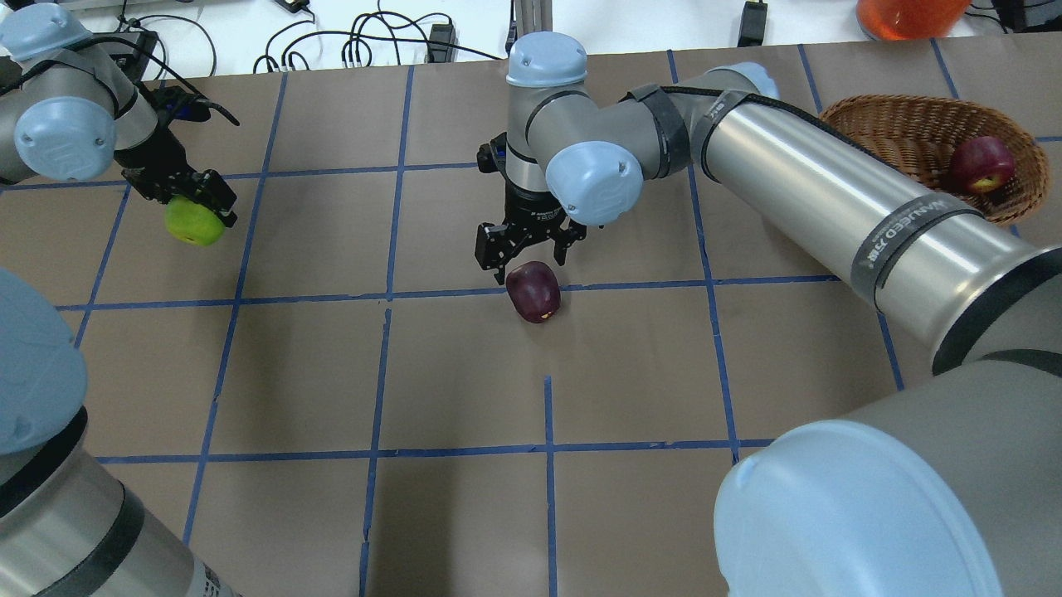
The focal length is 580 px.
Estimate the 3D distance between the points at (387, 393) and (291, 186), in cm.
41.8
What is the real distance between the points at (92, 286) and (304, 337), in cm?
38.2
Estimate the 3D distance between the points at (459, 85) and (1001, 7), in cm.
106.5
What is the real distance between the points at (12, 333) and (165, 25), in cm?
128.7
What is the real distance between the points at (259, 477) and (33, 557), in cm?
48.6
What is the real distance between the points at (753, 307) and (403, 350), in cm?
52.2
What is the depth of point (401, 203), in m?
0.965
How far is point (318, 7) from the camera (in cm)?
129.0
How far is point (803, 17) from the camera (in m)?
1.196
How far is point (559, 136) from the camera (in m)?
0.506
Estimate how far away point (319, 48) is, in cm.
123.1
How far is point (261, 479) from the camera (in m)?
0.790
